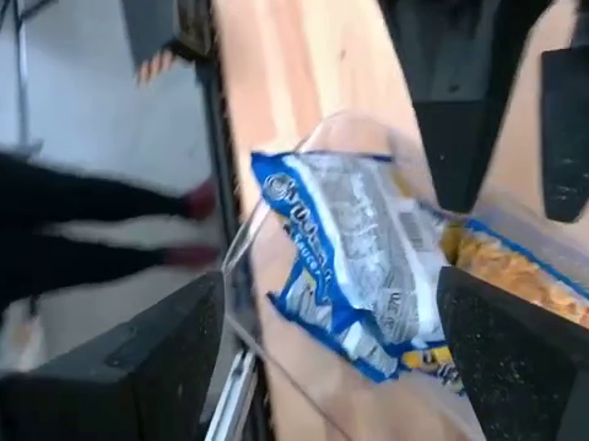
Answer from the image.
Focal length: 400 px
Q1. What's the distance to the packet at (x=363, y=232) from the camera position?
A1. 18.5 cm

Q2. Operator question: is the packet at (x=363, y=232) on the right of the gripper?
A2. Yes

